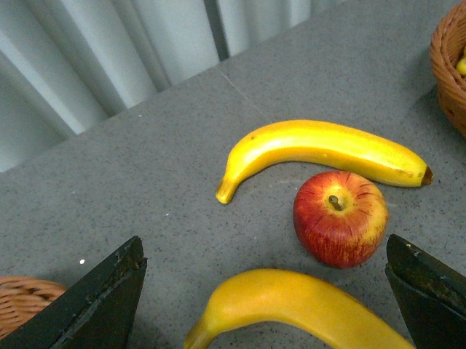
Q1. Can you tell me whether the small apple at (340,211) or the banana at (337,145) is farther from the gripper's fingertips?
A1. the banana

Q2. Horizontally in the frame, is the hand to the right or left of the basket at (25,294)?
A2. right

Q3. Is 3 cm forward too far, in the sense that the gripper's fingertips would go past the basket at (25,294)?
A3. no

